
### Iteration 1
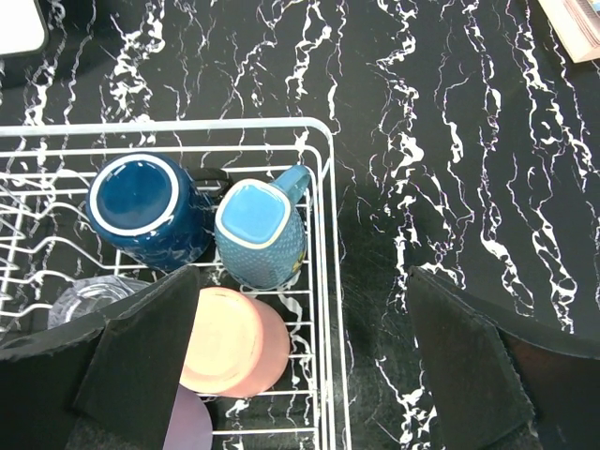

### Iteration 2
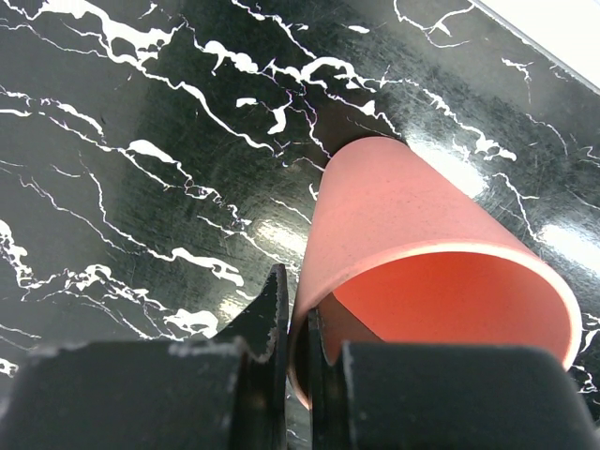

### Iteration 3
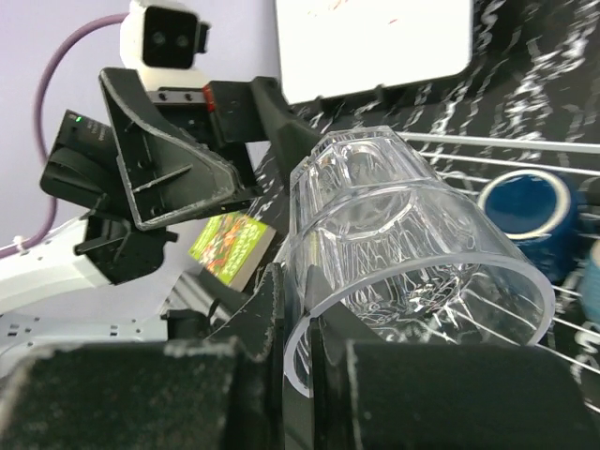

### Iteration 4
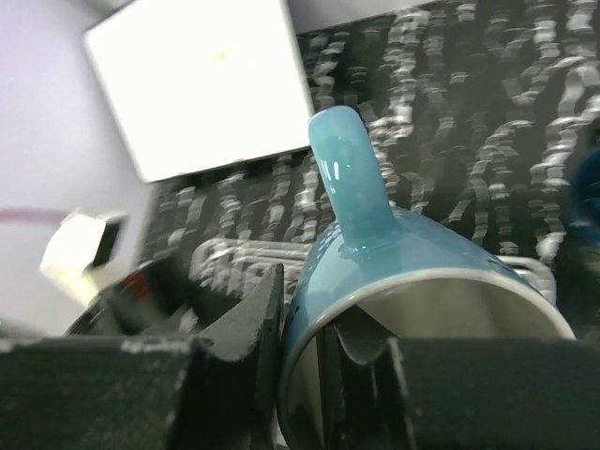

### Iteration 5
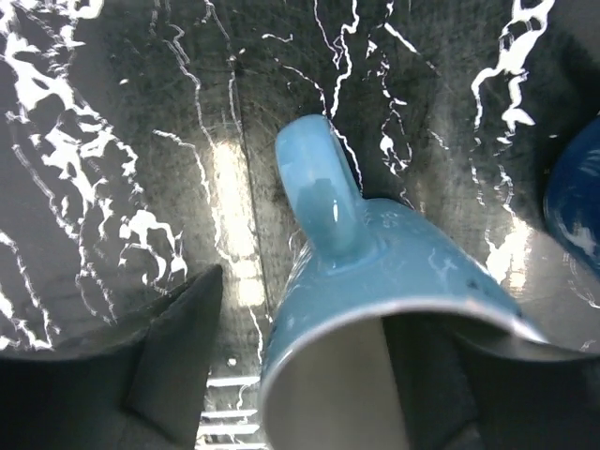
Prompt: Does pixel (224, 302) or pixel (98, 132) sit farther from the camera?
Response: pixel (224, 302)

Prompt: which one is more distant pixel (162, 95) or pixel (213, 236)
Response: pixel (213, 236)

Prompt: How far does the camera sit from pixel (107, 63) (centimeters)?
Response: 17.0

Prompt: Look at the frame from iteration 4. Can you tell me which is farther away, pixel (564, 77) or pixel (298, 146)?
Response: pixel (298, 146)

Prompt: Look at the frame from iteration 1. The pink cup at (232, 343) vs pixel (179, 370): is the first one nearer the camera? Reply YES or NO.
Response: NO

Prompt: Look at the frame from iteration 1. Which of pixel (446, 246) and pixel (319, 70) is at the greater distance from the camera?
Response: pixel (319, 70)

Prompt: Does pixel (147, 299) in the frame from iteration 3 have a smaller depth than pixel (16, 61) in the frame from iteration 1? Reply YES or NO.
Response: NO

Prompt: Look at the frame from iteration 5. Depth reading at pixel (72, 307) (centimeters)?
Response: 23.0

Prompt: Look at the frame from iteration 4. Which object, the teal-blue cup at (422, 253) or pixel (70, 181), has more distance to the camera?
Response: pixel (70, 181)

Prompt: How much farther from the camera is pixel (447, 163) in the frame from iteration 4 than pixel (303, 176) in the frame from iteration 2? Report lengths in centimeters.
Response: 24.1

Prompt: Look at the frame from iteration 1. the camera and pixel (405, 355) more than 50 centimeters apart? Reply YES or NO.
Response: NO

